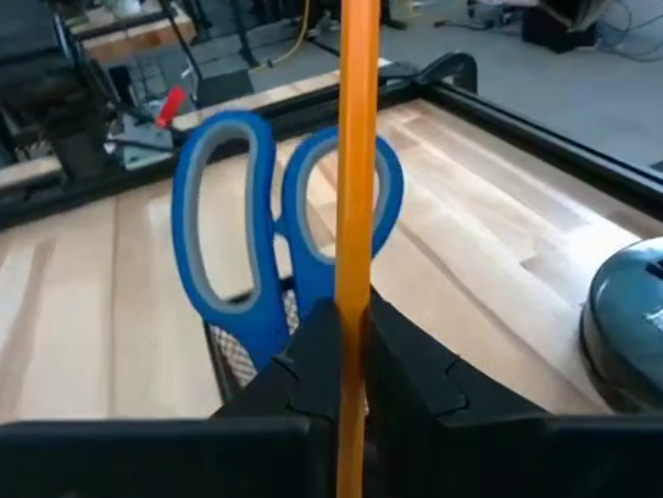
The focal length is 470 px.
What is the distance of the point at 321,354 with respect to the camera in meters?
0.08

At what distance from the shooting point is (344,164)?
96mm

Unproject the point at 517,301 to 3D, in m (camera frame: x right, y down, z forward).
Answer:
(0.105, 0.030, 0.268)

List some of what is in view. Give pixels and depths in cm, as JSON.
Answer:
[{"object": "orange pencil", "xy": [357, 205], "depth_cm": 9.7}]

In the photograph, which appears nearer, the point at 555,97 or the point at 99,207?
the point at 99,207

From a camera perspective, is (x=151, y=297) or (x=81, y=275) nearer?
(x=151, y=297)

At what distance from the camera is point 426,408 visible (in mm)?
65

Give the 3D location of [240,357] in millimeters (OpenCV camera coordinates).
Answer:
(-29, 35, 150)

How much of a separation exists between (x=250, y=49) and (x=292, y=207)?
12.741ft

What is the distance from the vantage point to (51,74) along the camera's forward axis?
0.39 m

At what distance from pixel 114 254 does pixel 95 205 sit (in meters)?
0.10

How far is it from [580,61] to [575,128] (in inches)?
37.79

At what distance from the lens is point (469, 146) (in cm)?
42.6

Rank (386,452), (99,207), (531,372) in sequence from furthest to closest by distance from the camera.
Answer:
(99,207), (531,372), (386,452)

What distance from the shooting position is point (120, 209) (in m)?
0.44

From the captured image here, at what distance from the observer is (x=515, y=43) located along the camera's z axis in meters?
3.26

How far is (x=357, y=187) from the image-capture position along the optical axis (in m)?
0.10

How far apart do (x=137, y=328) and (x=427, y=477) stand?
274 millimetres
